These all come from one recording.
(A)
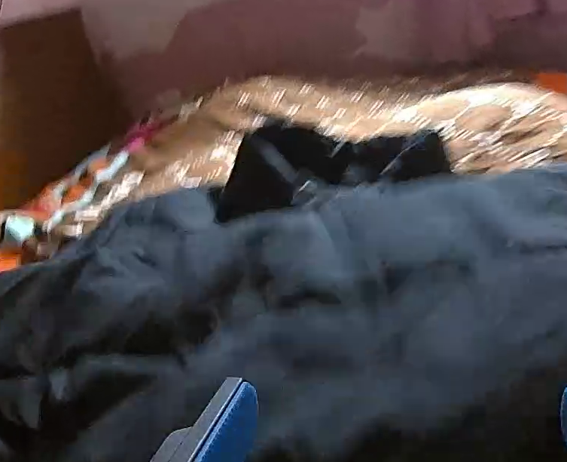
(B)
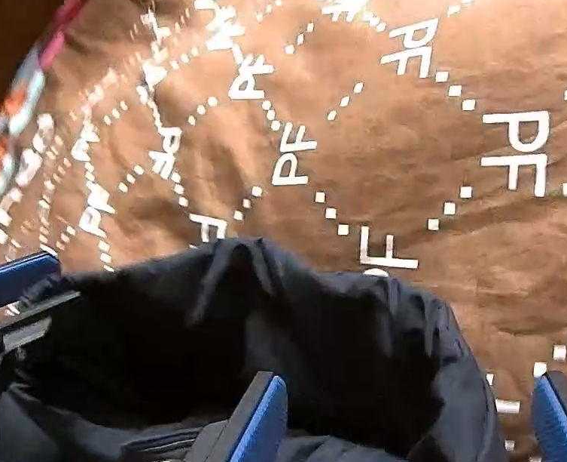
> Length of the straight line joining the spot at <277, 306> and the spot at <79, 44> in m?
approximately 0.553 m
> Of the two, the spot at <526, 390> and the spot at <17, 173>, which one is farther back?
the spot at <17, 173>
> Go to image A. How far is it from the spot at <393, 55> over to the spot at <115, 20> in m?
approximately 0.900 m
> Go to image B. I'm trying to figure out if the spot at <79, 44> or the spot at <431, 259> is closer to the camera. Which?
the spot at <431, 259>
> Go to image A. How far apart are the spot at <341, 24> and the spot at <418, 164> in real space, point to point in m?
approximately 0.883 m
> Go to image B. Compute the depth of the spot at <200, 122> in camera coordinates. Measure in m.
approximately 0.244 m
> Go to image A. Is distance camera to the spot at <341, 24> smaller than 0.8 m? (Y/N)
N
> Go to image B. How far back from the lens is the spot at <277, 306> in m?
approximately 0.132 m
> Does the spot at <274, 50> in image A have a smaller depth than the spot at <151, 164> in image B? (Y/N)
N
